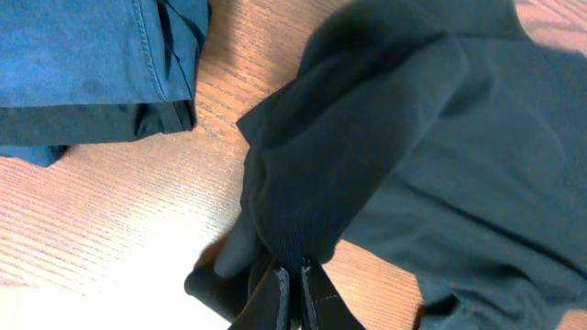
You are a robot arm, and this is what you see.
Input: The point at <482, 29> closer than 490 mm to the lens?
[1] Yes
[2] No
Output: [1] Yes
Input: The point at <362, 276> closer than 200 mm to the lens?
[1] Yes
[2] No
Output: [2] No
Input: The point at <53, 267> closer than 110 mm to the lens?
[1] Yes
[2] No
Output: [2] No
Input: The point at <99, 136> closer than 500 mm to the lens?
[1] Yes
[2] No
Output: [1] Yes
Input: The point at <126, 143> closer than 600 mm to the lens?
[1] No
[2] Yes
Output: [2] Yes
